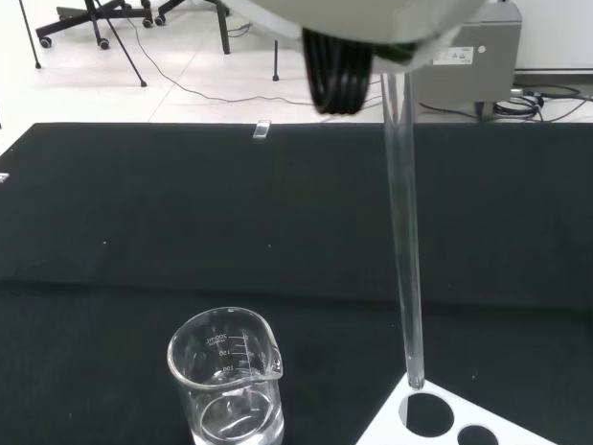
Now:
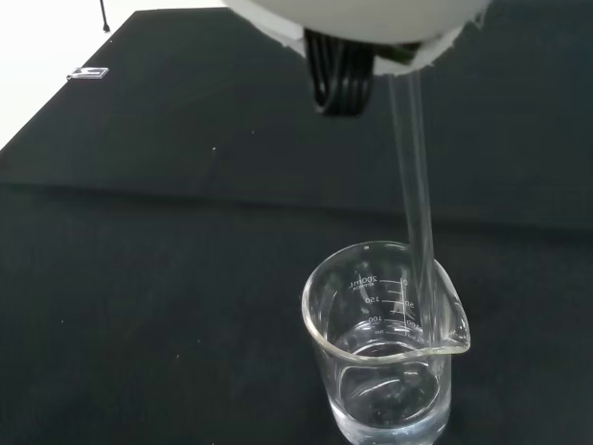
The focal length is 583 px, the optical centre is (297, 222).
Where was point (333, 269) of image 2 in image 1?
[192, 329]
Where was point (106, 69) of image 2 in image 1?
[7, 174]
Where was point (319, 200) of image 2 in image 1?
[193, 283]
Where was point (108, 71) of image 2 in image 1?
[9, 176]
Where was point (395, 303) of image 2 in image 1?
[242, 354]
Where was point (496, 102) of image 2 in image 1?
[332, 204]
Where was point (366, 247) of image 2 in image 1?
[214, 312]
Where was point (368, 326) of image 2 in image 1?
[223, 375]
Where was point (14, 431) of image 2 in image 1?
out of view
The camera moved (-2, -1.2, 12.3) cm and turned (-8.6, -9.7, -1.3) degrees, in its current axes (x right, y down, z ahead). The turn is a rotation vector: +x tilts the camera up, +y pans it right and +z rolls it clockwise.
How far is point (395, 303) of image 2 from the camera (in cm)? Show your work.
Match in image 1: (242, 354)
Lens distortion: small
Without the rotation = (242, 354) rotated by (8.6, 9.7, 1.3) degrees = (339, 264)
Parallax in x = 339 - 395 = -56 px
Pixels from centre = 339 - 297 = 42 px
Depth = (focal length · move right - pixels from centre · move ahead) / parallax = (583 · (-2) - 42 · 12.3) / (-56) = (-1166 - 516.6) / (-56) = -1682.6 / (-56) = 30.0 cm
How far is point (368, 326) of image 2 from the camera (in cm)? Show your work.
Match in image 1: (223, 375)
Lens distortion: small
Without the rotation = (223, 375) rotated by (8.6, 9.7, 1.3) degrees = (321, 283)
Parallax in x = 321 - 368 = -47 px
Pixels from centre = 321 - 297 = 24 px
Depth = (focal length · move right - pixels from centre · move ahead) / parallax = (583 · (-2) - 24 · 12.3) / (-47) = (-1166 - 295.2) / (-47) = -1461.2 / (-47) = 31.1 cm
